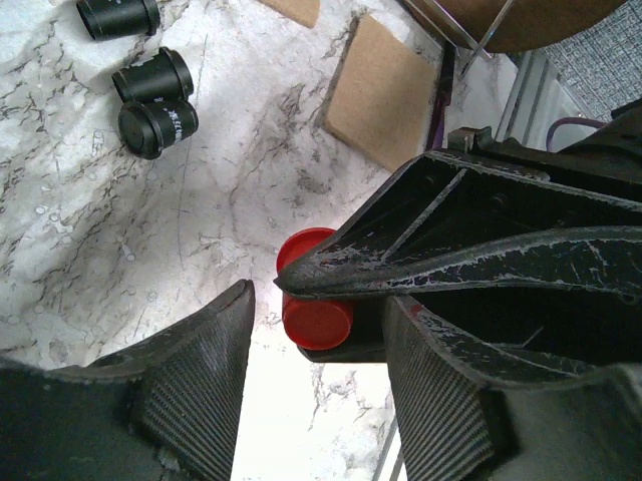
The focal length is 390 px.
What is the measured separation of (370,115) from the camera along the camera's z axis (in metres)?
0.368

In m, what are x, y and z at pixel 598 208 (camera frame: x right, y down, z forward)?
(0.083, -0.010, 0.116)

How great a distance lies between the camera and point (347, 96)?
1.178 ft

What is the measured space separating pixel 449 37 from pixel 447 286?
0.418m

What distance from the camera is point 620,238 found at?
104mm

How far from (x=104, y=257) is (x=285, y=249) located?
0.446ft

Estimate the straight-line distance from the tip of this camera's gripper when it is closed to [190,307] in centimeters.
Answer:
13.3

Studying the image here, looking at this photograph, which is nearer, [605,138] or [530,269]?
[530,269]

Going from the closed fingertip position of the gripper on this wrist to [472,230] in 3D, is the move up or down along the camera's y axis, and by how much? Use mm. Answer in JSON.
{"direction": "up", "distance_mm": 22}

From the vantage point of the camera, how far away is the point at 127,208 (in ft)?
0.815

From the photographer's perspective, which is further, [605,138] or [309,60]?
[309,60]

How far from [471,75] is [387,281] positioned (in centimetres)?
44.7

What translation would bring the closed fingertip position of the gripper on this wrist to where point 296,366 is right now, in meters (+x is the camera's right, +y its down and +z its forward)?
(-0.011, 0.071, 0.130)

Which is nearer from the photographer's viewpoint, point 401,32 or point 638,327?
point 638,327

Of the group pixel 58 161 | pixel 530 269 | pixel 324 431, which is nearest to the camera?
pixel 530 269

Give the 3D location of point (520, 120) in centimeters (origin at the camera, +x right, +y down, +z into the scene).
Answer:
(26.3, -16.0, 51.4)

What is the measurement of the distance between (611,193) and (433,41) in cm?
39.9

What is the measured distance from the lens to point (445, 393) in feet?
0.224

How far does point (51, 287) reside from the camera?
21.9 cm

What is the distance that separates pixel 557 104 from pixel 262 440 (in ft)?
1.989

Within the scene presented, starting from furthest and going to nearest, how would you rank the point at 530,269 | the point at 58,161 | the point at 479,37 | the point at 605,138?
the point at 479,37 > the point at 58,161 > the point at 605,138 > the point at 530,269

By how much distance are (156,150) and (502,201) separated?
201mm

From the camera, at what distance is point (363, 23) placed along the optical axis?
392mm

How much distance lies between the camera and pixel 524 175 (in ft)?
0.428

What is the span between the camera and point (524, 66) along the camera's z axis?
21.77 inches

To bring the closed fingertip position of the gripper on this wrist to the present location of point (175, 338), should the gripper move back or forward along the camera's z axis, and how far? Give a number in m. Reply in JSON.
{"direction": "back", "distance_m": 0.060}

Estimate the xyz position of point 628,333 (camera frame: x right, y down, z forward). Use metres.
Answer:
(0.104, 0.031, 0.131)
